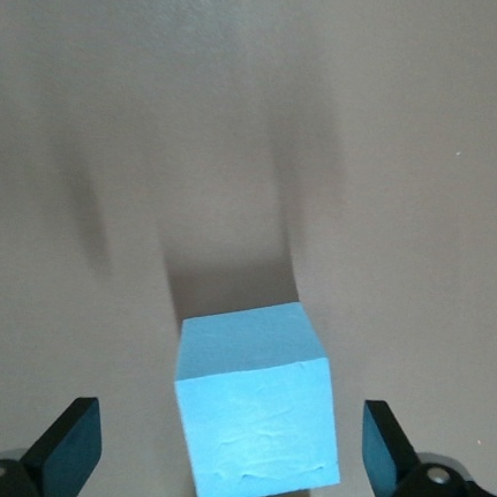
How much is the width of the blue block at column 254, row 394? Answer: 5.9 cm
Camera-to-blue block at column 254, row 394 range? Answer: 17.3 cm
